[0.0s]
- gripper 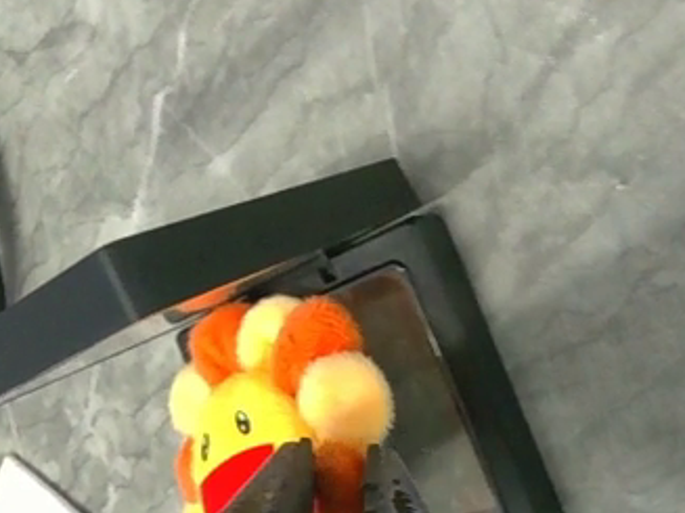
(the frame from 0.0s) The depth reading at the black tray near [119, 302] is 11 cm.
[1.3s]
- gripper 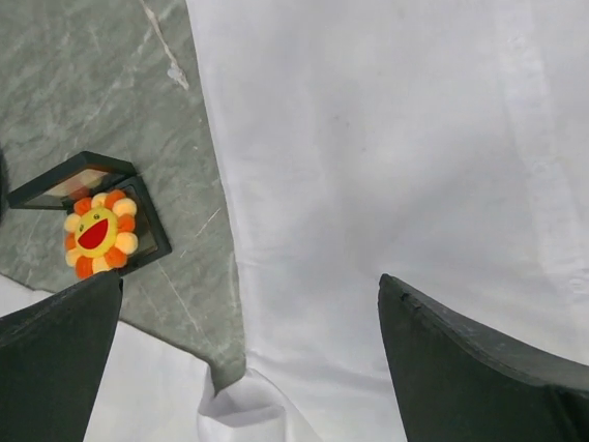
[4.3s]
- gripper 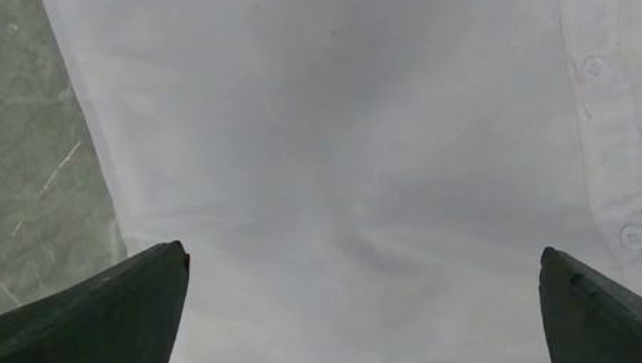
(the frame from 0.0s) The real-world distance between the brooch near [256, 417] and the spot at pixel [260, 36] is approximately 8 cm.
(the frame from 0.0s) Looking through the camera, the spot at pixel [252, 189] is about 19 cm away.
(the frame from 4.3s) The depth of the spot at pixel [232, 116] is 27 cm.
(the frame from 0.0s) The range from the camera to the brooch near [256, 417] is 15 cm.
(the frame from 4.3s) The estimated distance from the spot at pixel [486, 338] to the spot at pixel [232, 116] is 16 cm.
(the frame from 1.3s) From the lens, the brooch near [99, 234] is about 33 cm away.
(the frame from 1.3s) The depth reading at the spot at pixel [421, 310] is 11 cm.
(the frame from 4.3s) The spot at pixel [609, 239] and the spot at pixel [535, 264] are 4 cm apart.
